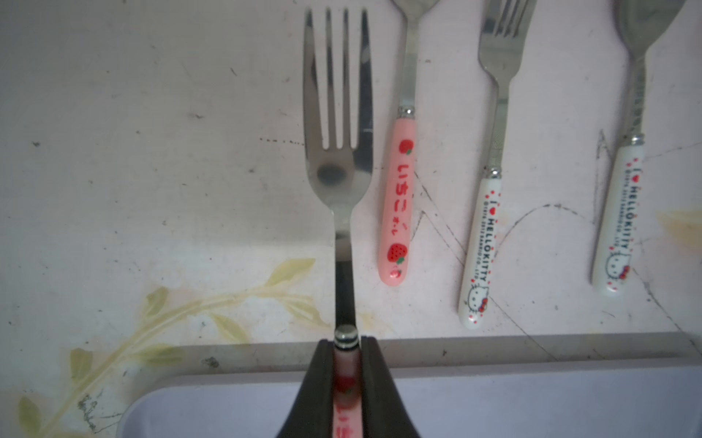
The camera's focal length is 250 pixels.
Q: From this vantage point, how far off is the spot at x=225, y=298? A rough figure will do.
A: about 14 cm
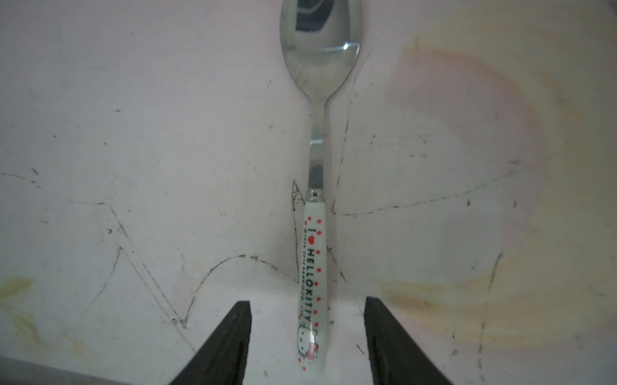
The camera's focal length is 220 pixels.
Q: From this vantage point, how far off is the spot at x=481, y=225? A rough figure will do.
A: about 10 cm
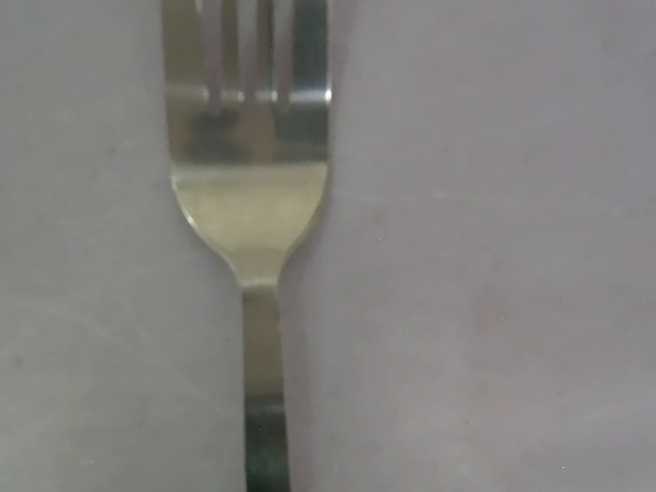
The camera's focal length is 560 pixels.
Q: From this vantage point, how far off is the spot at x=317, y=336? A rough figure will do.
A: about 9 cm
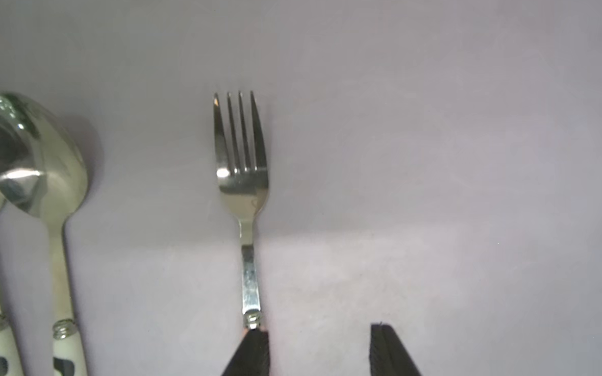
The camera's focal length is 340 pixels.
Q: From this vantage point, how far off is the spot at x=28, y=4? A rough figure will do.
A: about 15 cm
